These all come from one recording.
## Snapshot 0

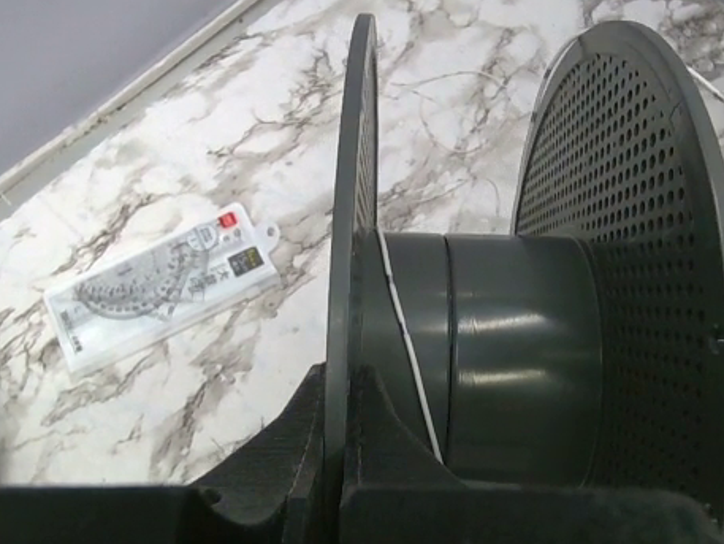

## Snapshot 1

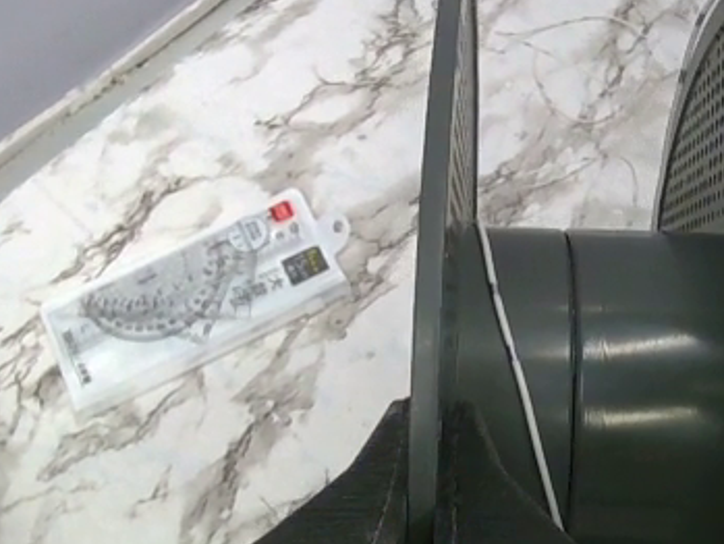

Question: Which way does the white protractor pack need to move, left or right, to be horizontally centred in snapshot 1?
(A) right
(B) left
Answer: A

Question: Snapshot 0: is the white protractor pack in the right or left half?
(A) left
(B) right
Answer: A

